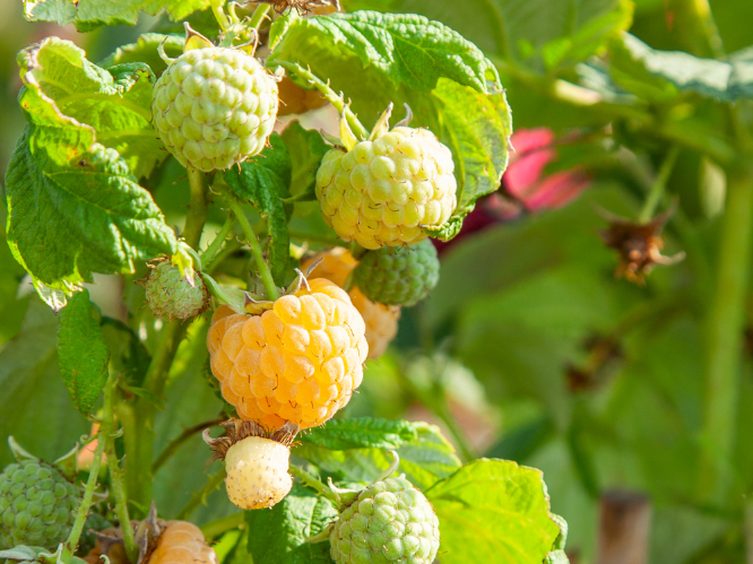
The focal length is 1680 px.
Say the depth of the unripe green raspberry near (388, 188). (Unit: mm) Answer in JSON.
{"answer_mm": 213}
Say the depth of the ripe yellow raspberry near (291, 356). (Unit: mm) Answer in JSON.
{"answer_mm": 215}
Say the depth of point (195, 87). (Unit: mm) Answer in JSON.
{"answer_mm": 208}
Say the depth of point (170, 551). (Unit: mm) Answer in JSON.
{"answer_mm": 226}
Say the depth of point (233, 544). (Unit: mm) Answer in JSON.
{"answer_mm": 251}
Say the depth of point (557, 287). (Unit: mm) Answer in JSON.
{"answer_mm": 384}
